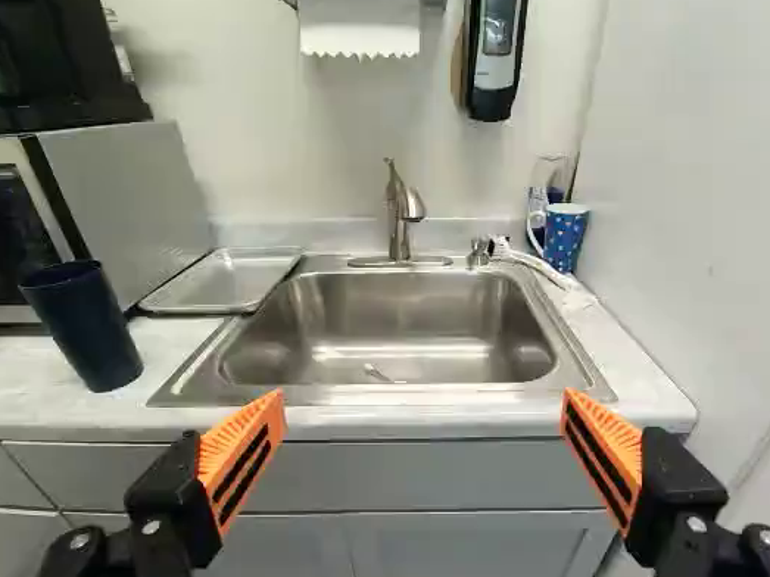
Question: Does reaching the soap dispenser with the camera take a longer move than reaching the dark blue cup at pixel column 83, row 327? Format: JSON
Answer: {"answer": "yes"}

Question: Told to pick the object farther right in the photo, which should the robot choose: the soap dispenser or the dark blue cup at pixel column 83, row 327? Format: JSON
Answer: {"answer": "the soap dispenser"}

Question: If this photo were rotated 90 degrees clockwise, would the dark blue cup at pixel column 83, row 327 be below or above the soap dispenser? Format: JSON
Answer: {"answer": "above"}

